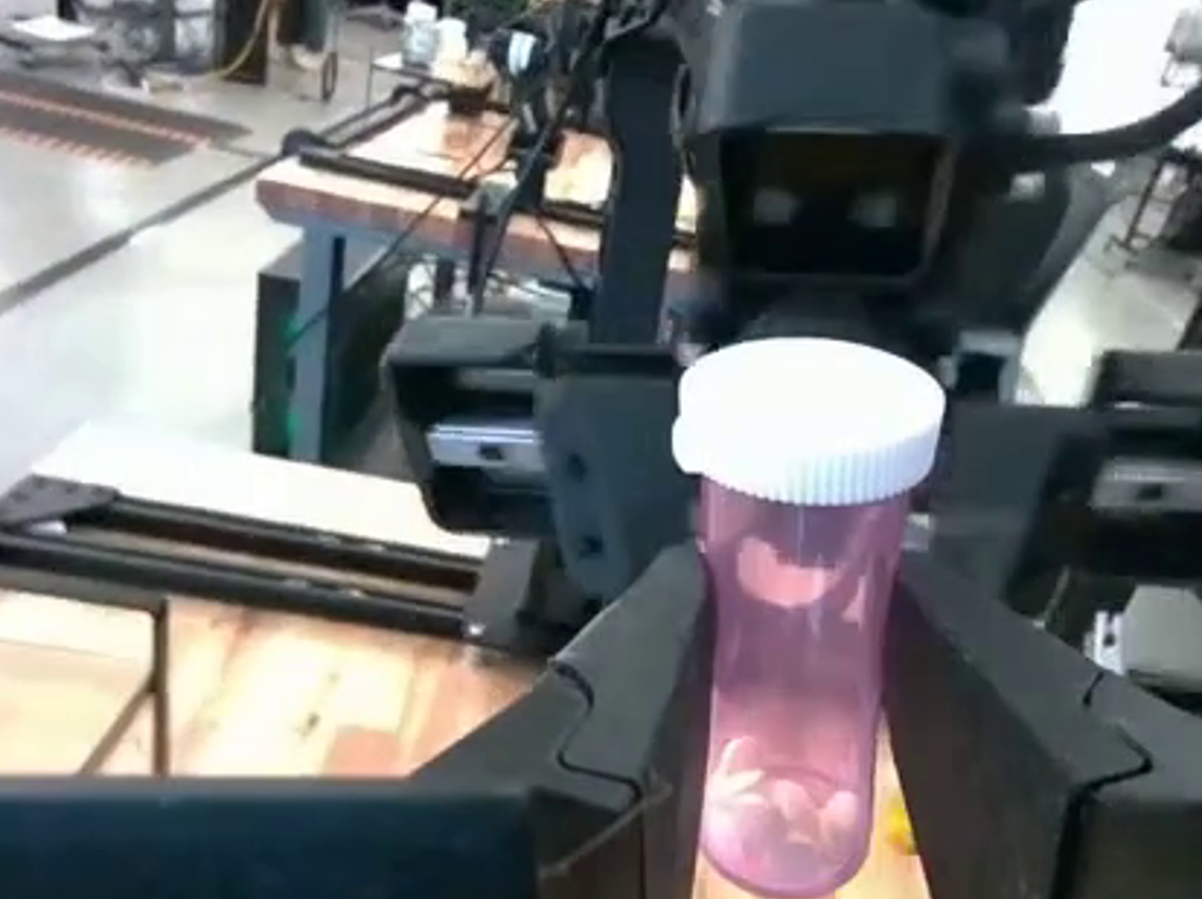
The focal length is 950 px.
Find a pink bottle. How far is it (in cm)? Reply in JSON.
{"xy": [807, 429], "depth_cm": 9.5}
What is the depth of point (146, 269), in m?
3.061
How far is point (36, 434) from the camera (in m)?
2.160
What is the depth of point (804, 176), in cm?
19.0
